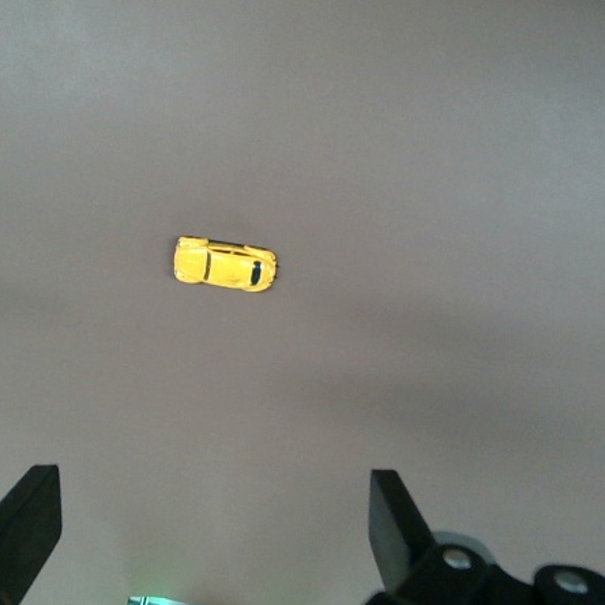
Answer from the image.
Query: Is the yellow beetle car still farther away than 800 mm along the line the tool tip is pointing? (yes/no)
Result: no
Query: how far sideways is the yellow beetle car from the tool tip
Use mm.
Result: left: 37 mm
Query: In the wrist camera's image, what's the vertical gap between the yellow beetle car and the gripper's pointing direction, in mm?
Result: up: 42 mm
